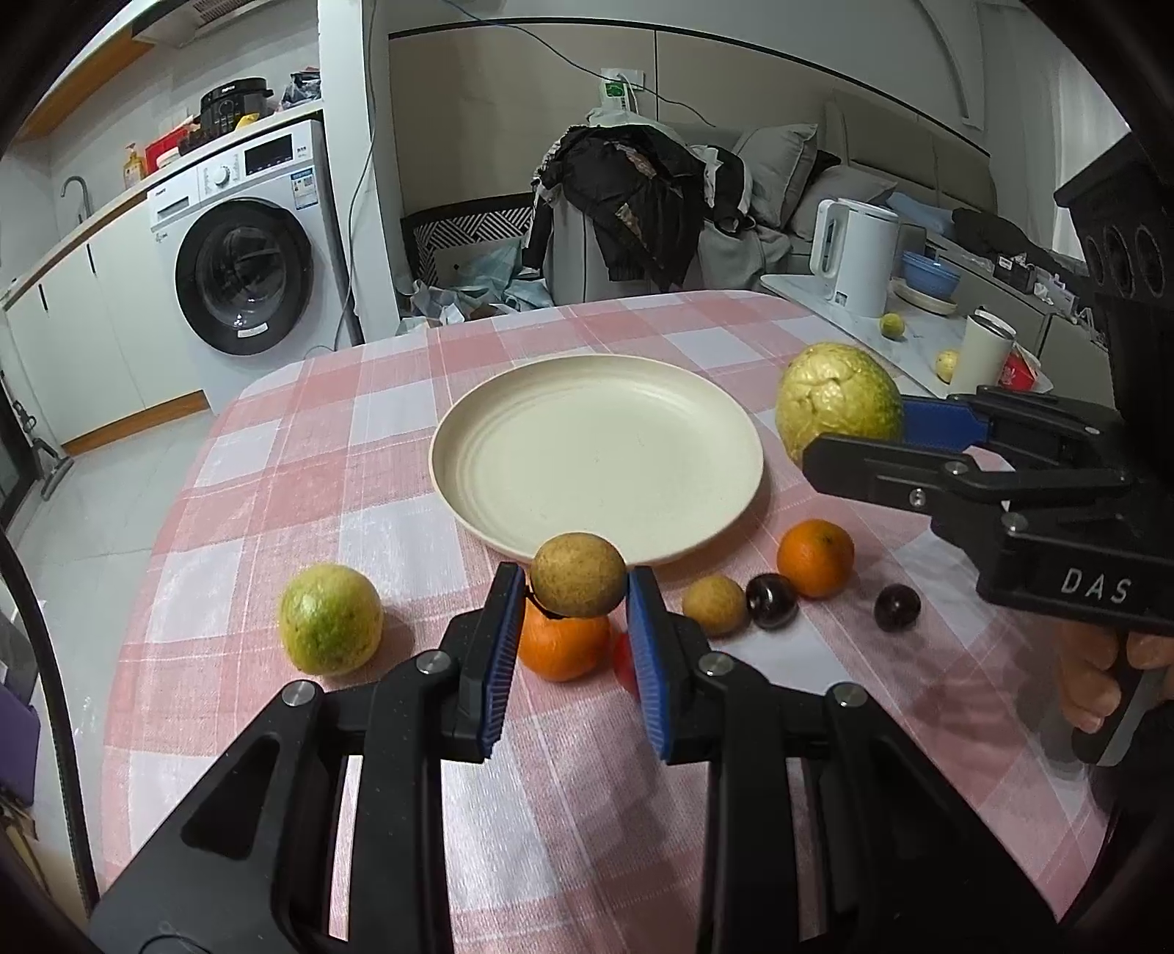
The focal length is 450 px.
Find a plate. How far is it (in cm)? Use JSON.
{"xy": [633, 452], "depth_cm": 28.8}
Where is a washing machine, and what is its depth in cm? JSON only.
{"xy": [246, 227], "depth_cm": 90.0}
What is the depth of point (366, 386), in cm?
37.8
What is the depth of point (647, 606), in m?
0.10
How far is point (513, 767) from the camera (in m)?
0.15
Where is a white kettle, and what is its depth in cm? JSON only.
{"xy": [853, 249], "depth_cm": 74.0}
